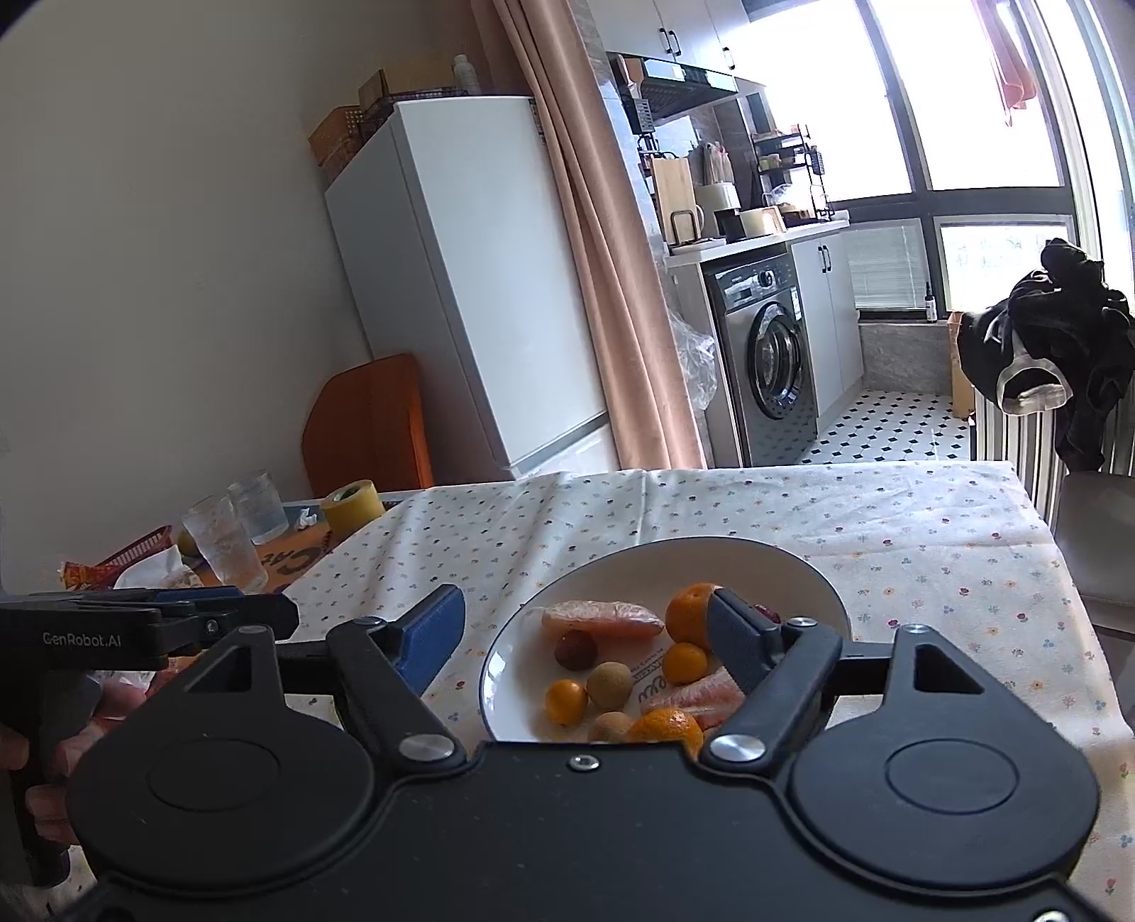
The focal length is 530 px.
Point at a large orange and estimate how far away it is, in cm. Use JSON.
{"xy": [687, 606], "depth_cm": 29.8}
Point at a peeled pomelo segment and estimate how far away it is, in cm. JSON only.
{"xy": [604, 619], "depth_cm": 32.1}
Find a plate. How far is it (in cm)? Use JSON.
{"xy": [648, 574], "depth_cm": 35.9}
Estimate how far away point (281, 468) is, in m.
1.323
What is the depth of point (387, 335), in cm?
132.8
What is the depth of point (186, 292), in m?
1.066
